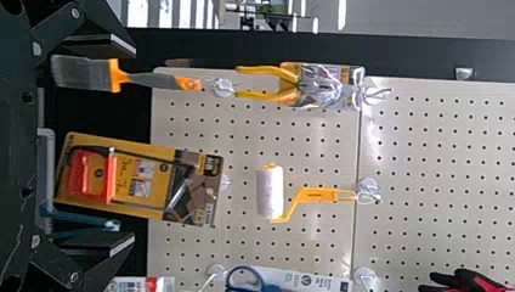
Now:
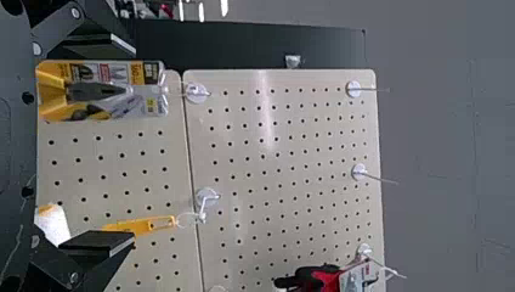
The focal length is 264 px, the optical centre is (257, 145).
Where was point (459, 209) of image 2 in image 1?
out of view
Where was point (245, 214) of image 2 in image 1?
[400, 210]
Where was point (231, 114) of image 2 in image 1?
[399, 118]
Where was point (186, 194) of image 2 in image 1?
[351, 180]
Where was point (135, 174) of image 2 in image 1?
[314, 156]
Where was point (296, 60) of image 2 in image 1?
[468, 72]
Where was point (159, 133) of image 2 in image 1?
[337, 126]
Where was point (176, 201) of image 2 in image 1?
[342, 184]
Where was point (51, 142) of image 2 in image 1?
[262, 122]
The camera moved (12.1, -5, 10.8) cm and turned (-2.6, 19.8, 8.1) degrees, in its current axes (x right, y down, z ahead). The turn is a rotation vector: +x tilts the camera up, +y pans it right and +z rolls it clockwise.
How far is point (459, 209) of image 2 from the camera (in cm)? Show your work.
Same point in image 1: out of view, so can't triangulate
Depth ≈ 123.9 cm
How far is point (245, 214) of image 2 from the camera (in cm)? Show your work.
Same point in image 1: (400, 210)
Lens distortion: small
Without the rotation = (400, 210) rotated by (2.6, -19.8, -8.1) degrees = (302, 178)
Disparity in x = 302 - 245 = 57 px
Pixels from centre = 302 - 257 = 45 px
Depth = (focal length · move right - pixels from centre · move ahead) / disparity = (264 · 12.1 - 45 · 10.8) / 57 = (3194.4 - 486) / 57 = 2708.4 / 57 = 47.5 cm
